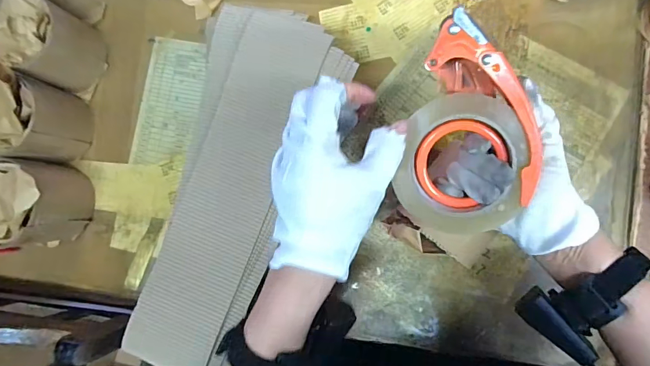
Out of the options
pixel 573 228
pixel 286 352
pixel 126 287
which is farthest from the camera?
pixel 126 287

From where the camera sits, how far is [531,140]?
11.41 inches

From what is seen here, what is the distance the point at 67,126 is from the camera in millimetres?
552

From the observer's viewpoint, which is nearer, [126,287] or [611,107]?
[611,107]

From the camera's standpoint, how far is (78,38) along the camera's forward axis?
1.747 ft

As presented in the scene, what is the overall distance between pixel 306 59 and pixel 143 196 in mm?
304

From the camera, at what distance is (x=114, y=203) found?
575 mm

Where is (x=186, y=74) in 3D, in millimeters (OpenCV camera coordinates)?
(-190, -151, 568)

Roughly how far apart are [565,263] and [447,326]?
19.3 centimetres

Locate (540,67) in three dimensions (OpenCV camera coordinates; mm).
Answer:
(266, -142, 479)

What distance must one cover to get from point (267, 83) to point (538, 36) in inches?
13.49

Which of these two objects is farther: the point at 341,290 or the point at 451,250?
the point at 341,290

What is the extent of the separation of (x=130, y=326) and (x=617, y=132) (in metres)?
0.606

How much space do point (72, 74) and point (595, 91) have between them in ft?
2.175

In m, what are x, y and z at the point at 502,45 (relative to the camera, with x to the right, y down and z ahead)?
(0.221, -0.171, 0.487)

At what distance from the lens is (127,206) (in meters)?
0.571

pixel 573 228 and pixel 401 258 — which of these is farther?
pixel 401 258

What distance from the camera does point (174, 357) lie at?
0.461 m

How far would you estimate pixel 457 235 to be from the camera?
39.2 cm

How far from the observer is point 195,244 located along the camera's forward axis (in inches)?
18.42

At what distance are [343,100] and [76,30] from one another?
17.21 inches

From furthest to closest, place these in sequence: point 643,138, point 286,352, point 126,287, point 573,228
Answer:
point 126,287 > point 643,138 > point 573,228 > point 286,352

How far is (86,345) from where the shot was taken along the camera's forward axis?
439mm
